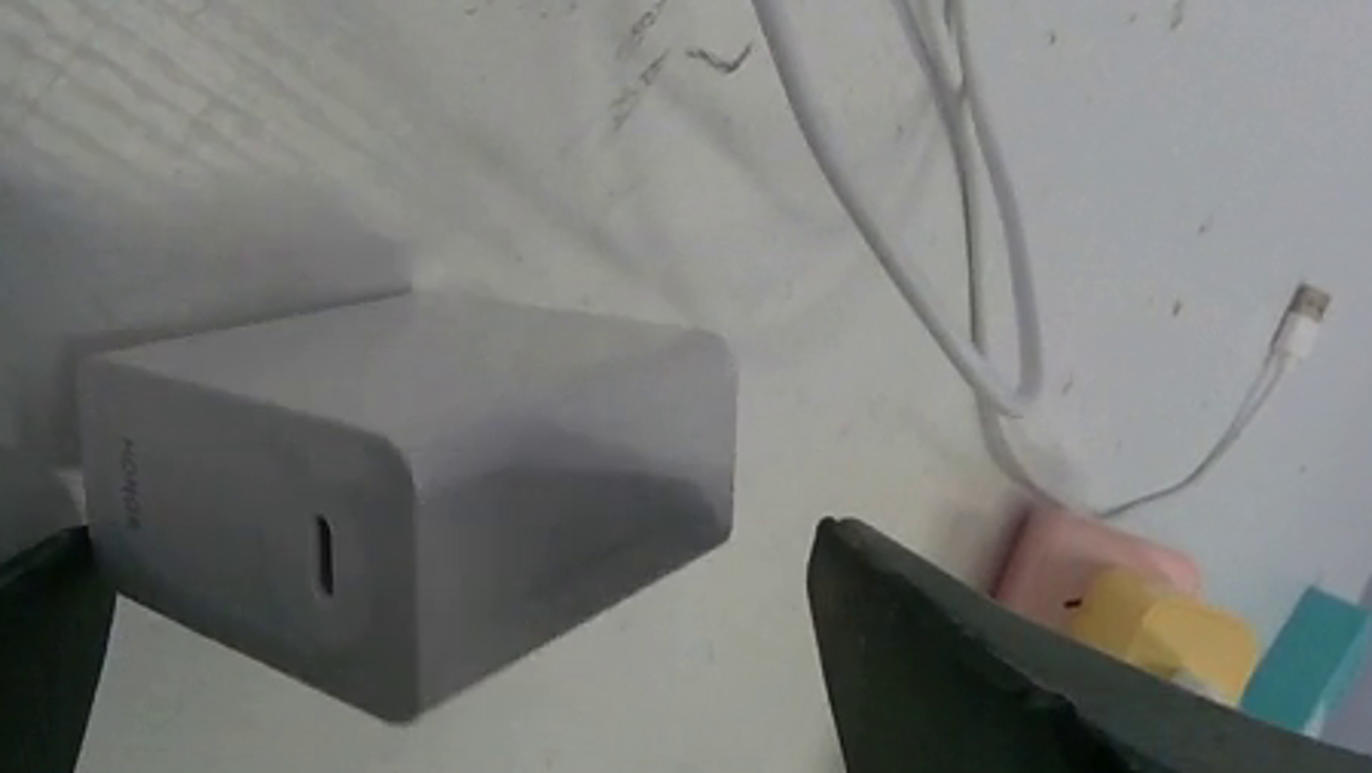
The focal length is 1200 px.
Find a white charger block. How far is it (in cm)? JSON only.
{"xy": [420, 514], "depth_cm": 10.4}
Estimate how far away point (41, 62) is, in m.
0.131
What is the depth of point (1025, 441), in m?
0.334
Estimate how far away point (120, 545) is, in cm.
13.5
